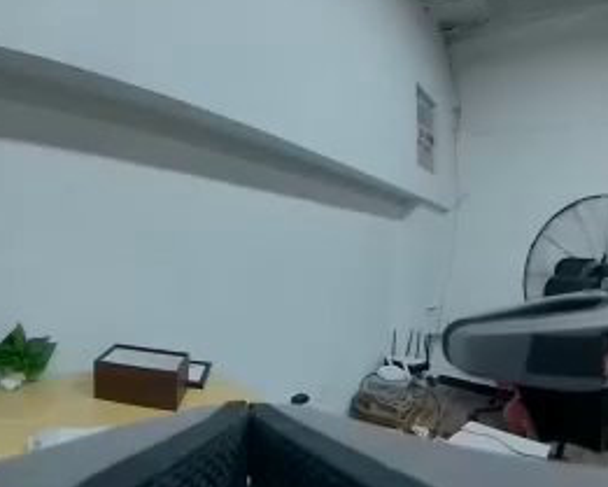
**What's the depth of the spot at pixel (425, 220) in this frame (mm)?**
2815 mm

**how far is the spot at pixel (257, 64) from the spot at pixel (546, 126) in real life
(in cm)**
270.7 cm

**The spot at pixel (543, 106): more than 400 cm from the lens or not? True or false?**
false

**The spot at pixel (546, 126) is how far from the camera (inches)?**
104.0 in

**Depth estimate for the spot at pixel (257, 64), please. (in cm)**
109.6 cm

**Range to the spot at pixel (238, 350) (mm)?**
1308 mm

